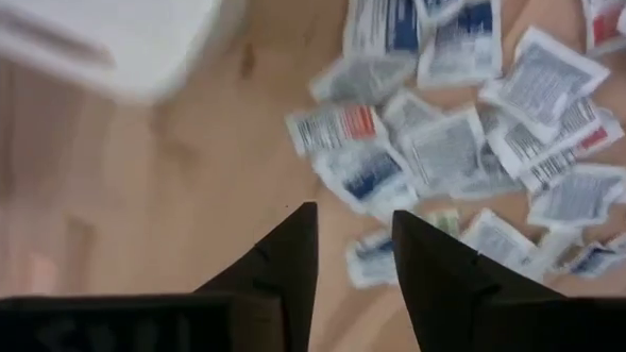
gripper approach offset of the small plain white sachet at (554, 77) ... 10 cm
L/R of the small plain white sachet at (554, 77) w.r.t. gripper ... right
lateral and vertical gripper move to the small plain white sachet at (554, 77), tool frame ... right by 12 cm, up by 4 cm
